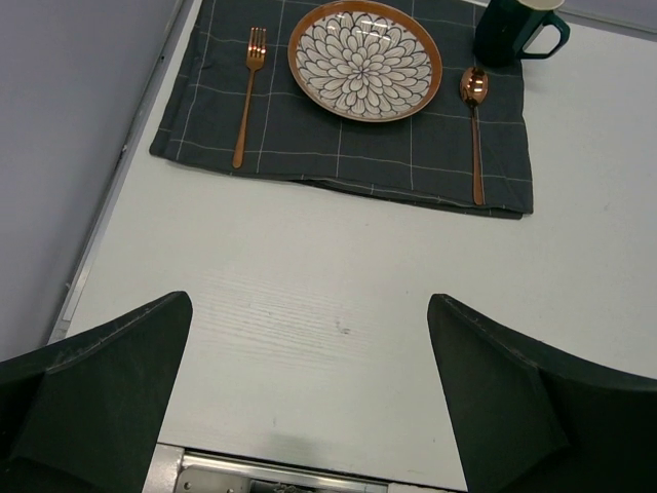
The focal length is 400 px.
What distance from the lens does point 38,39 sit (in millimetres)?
370

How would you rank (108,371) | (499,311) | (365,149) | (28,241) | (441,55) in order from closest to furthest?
(108,371), (28,241), (499,311), (365,149), (441,55)

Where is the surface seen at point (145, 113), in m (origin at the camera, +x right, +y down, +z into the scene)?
(-0.230, -0.179, 0.511)

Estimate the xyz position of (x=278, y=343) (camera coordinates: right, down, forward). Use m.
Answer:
(-0.049, 0.096, 0.428)

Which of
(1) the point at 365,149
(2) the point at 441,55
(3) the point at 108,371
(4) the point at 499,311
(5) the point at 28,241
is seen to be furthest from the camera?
(2) the point at 441,55

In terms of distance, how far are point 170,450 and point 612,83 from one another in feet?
2.526

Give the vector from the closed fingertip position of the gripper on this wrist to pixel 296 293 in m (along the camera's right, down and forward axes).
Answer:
(-0.026, 0.028, 0.298)

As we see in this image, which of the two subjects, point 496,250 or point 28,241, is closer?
point 28,241

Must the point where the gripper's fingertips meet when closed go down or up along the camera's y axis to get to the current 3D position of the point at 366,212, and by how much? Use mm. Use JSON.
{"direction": "up", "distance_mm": 67}

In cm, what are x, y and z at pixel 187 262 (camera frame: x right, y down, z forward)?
(-15.2, 1.0, 44.6)

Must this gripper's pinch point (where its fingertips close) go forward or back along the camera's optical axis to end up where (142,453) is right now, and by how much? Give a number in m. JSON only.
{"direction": "back", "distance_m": 0.040}

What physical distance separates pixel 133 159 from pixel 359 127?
0.282 meters

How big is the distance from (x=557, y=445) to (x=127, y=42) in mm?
610

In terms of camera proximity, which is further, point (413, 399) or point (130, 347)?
point (413, 399)

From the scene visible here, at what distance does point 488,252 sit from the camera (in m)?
0.489

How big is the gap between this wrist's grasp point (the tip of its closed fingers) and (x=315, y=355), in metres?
0.293

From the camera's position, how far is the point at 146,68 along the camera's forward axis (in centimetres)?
55.0

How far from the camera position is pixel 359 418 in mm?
412

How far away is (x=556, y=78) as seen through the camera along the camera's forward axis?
0.594m

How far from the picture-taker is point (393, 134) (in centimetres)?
52.2

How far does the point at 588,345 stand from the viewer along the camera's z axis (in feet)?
1.524

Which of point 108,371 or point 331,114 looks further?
point 331,114

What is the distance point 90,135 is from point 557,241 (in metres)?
0.585

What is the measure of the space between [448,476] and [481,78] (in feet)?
1.631

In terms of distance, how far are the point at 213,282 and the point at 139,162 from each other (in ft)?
0.581

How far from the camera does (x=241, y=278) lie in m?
0.447

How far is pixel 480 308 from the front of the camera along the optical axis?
0.465 metres
